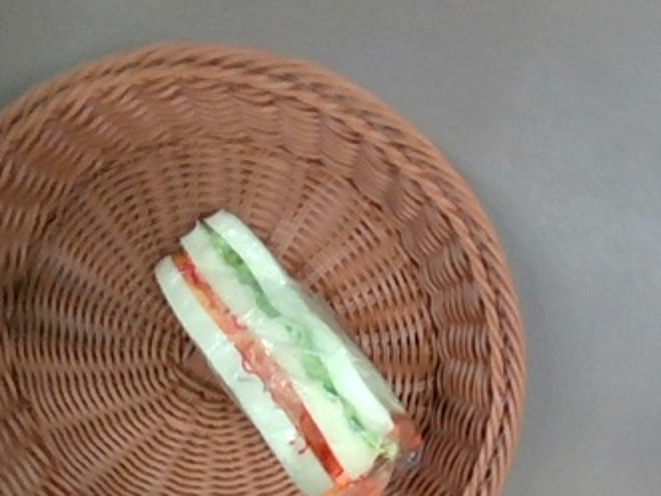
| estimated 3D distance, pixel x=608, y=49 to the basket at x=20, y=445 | 35.5 cm |
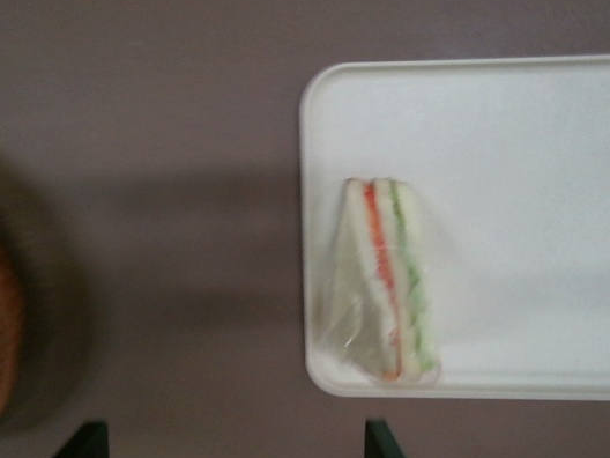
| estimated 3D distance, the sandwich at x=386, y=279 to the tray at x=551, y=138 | 16.4 cm |
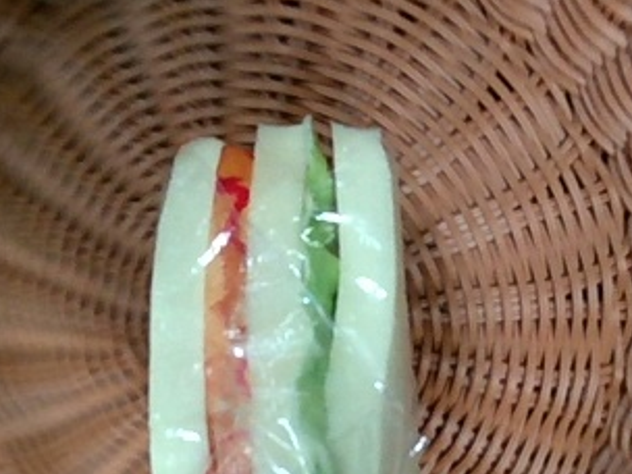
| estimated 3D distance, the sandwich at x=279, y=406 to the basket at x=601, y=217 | 12.7 cm |
